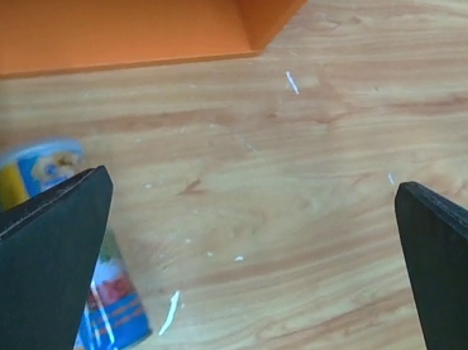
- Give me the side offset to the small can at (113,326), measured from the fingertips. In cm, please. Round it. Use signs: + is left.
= +8
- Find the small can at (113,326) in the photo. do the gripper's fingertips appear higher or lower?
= higher
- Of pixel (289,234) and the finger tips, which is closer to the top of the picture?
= the finger tips
